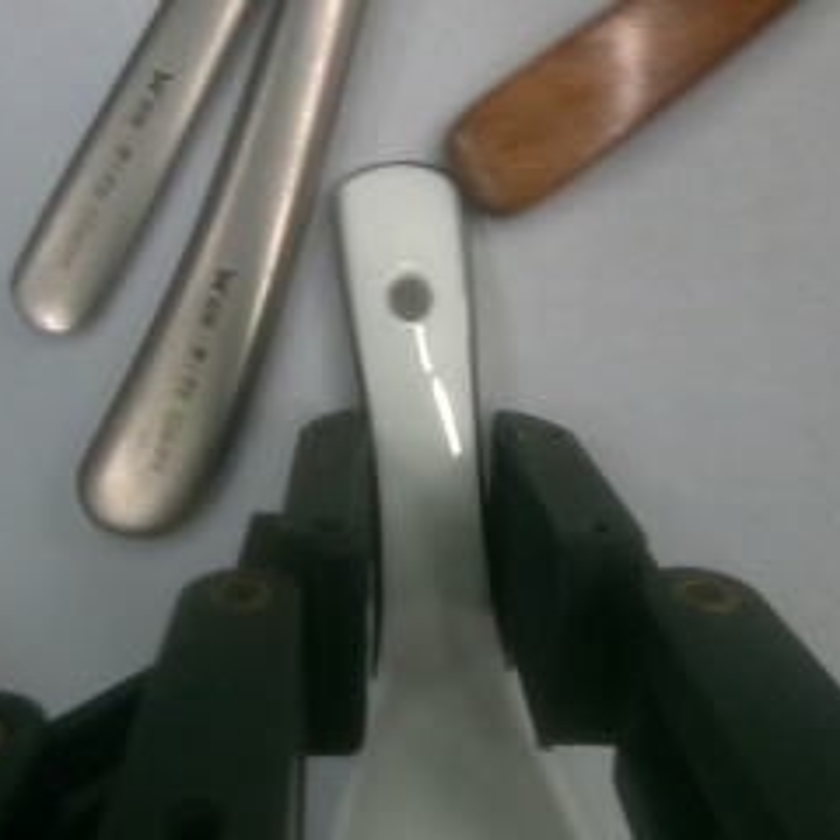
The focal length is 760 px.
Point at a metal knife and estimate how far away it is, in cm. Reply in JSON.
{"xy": [225, 299], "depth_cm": 10.2}
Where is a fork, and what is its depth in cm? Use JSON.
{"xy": [131, 159], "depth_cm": 10.3}
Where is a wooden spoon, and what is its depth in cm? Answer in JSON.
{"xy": [600, 89], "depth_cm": 10.1}
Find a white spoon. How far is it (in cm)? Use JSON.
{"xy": [418, 351], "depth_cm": 8.6}
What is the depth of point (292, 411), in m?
0.11
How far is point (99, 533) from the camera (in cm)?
11.1
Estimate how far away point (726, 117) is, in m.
0.11
